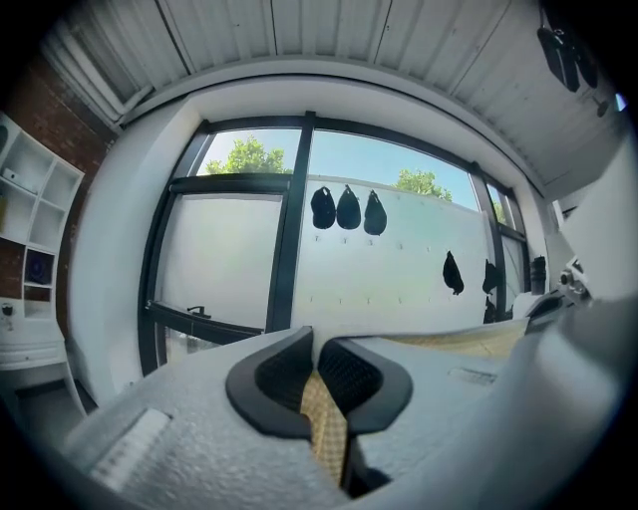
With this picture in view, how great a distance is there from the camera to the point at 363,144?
3.186 feet

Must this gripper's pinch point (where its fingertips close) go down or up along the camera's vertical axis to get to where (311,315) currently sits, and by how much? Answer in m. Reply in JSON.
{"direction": "down", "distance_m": 0.263}

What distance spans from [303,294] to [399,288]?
53.4 cm

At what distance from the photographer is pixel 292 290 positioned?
65.2 cm

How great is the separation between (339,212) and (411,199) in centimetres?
54.1

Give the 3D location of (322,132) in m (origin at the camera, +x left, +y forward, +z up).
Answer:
(-0.058, 0.974, 0.920)

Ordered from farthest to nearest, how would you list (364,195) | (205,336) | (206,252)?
(364,195)
(206,252)
(205,336)

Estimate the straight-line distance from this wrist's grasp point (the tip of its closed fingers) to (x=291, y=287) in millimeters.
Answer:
565

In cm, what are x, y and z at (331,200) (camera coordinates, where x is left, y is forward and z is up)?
(-9.4, 82.3, 29.6)

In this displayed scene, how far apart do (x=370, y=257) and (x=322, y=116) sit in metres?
1.132

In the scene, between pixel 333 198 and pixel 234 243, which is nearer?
pixel 234 243

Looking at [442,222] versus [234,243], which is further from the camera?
[442,222]

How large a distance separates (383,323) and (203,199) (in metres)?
1.293

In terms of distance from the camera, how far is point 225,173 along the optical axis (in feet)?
2.589

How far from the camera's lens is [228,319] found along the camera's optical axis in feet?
2.181

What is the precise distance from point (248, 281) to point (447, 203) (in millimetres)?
1457

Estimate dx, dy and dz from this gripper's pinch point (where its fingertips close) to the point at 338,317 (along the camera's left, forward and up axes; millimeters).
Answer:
(-113, 624, -278)

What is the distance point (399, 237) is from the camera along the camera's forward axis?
0.832m

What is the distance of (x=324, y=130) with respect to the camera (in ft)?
3.204

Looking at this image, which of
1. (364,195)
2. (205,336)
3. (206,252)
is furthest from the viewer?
(364,195)

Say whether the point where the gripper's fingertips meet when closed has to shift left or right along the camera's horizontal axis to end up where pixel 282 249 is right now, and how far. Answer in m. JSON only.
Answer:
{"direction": "left", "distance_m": 0.157}

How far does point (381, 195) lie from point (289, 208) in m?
0.586

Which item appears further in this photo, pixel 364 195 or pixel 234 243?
pixel 364 195

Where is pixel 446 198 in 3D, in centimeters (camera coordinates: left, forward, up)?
(-103.0, 92.7, 42.7)

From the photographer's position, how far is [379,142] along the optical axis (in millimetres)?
988

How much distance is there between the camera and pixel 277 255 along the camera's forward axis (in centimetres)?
69.1

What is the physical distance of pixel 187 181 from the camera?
764 mm
